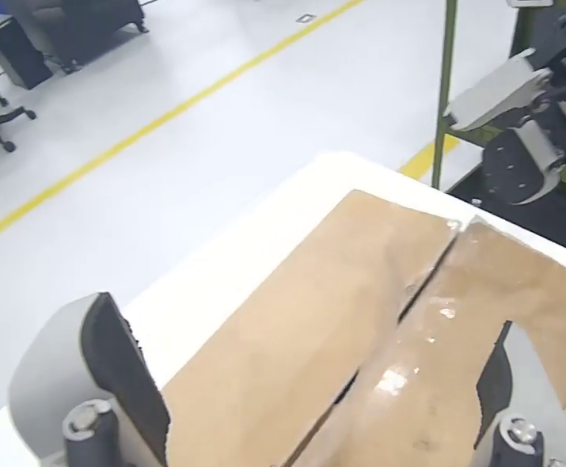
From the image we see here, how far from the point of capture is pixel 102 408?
0.08m

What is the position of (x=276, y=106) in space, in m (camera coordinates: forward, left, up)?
(2.207, 0.030, 0.677)

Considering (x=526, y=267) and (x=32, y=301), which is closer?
(x=526, y=267)

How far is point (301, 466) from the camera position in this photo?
0.22 m

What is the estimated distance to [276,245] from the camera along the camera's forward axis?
588mm

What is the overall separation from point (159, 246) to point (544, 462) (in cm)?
167.6

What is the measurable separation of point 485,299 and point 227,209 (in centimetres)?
149.7

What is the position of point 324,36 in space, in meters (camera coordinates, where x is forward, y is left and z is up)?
(2.702, -0.275, 1.280)

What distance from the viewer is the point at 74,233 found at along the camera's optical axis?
1844mm

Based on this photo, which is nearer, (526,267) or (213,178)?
(526,267)

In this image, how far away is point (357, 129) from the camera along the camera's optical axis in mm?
1898

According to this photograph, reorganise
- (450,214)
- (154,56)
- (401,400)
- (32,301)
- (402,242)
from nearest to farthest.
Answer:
(401,400), (402,242), (450,214), (32,301), (154,56)

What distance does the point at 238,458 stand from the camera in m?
0.23

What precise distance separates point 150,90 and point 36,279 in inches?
60.49

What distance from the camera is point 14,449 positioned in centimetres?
45.5

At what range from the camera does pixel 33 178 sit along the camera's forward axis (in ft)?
7.51

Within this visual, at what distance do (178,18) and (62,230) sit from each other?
248.1cm

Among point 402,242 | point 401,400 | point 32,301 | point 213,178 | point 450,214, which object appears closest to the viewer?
point 401,400

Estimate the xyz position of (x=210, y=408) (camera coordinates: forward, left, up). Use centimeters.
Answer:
(26.5, 5.5, -12.8)

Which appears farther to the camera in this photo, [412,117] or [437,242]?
[412,117]

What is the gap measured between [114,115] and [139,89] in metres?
0.30

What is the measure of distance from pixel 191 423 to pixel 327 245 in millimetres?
189

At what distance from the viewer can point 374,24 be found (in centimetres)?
266.3
